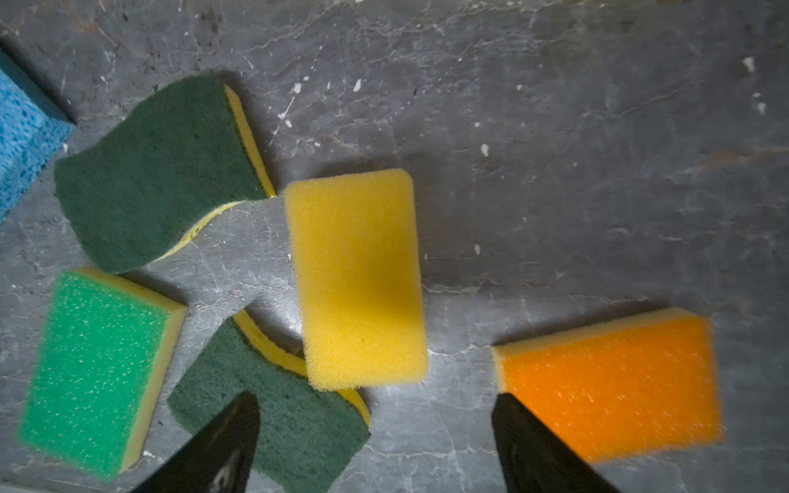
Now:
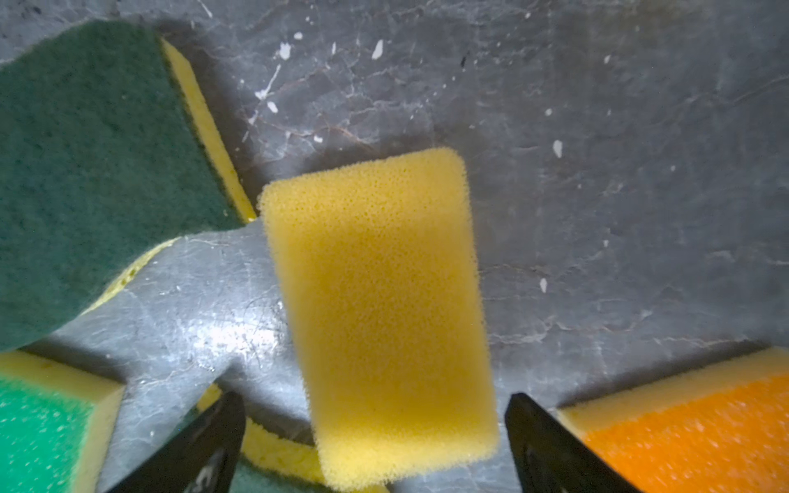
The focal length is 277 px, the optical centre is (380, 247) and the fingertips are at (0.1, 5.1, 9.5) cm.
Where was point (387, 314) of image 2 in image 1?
[357, 272]
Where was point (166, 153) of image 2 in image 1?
[224, 151]
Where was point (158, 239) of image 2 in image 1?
[216, 203]
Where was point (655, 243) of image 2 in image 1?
[564, 220]
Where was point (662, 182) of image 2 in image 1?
[567, 174]
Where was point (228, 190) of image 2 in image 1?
[258, 175]
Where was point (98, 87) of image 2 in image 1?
[188, 114]
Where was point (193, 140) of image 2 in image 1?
[239, 144]
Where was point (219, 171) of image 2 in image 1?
[253, 163]
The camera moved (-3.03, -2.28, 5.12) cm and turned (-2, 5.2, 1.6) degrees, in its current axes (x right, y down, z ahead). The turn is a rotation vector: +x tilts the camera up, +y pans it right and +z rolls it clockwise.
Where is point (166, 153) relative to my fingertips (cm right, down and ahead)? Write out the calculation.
Same point in image 1: (224, 151)
Lens distortion: small
Without the rotation = (224, 151) rotated by (2, -5.2, -1.6) degrees = (184, 139)
Shift in x = 184 − 166 = 18 px
Pixels from centre = 184 − 380 = -196 px
Depth = (focal length × move right − pixels from centre × move ahead) / shift = (277 × (-3.03) − (-196) × 5.12) / 18 = (-839.31 − (-1003.52)) / 18 = 164.21 / 18 = 9.1 cm
Right of the camera ≈ -7.0 cm
Down from the camera ≈ -2.9 cm
From the fingertips = (right, down, depth) − fingertips = (-7.0, -2.9, 9.1) − (0.1, 5.1, 9.5) = (-7.1, -8.0, -0.4) cm
Between the fingers? no
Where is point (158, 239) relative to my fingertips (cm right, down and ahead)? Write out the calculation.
Same point in image 1: (216, 203)
Lens distortion: small, but non-square pixels can throw off triangulation
Depth by eye ≈ 9.4 cm
Right of the camera = (x − centre x) × depth / focal length = (158 − 380) × 9.4 / 277 = -7.5 cm
Down from the camera = (y − centre y) × depth / focal length = (239 − 247) × 9.4 / 277 = -0.3 cm
From the fingertips = (right, down, depth) − fingertips = (-7.5, -0.3, 9.4) − (0.1, 5.1, 9.5) = (-7.6, -5.4, -0.1) cm
Between the fingers? no
